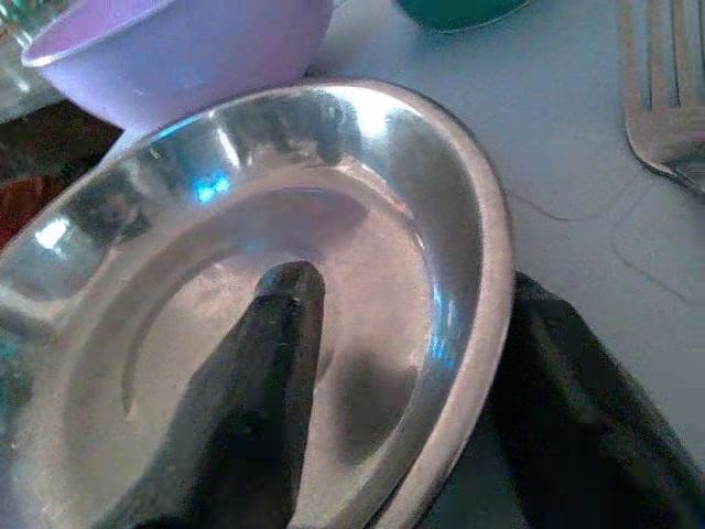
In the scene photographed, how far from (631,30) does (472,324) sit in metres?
0.13

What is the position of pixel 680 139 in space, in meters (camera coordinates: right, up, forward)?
(0.081, 0.029, 0.110)

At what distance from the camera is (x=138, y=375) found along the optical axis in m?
0.15

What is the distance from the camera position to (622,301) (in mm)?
93

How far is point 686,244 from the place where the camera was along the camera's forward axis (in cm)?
9.6

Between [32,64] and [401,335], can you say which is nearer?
[401,335]

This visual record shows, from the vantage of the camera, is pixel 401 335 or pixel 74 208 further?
pixel 74 208

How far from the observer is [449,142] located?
0.11m

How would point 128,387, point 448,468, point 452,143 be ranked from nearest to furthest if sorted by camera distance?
point 448,468, point 452,143, point 128,387

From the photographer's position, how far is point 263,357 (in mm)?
65

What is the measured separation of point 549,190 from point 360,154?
0.06 m

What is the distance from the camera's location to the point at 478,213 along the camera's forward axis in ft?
0.29

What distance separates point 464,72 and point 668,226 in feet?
0.31

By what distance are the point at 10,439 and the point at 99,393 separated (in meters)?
0.03

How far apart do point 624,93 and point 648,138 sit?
0.070 feet

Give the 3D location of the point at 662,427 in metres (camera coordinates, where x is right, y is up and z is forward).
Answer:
(0.042, -0.023, 0.061)

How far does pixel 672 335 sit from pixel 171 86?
16.7 cm

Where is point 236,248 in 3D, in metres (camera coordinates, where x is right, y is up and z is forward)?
(-0.044, 0.004, 0.169)

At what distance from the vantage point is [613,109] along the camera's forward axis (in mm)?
127

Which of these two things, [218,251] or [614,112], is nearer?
[614,112]

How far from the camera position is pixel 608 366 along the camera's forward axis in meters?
0.07

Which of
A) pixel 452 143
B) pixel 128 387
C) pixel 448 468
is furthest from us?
pixel 128 387

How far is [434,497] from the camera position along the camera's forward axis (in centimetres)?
6.0
